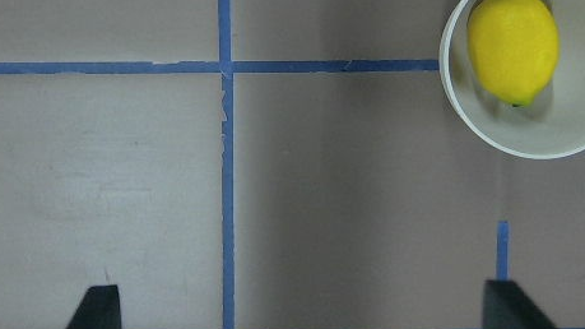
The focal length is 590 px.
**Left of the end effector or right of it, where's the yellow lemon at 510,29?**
That's right.

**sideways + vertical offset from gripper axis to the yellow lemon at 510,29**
You'd move 0.18 metres to the right and 0.06 metres up.

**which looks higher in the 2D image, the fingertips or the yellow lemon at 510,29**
The yellow lemon at 510,29 is higher in the 2D image.

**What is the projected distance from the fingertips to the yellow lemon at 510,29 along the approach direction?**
0.30 metres in the pointing direction.

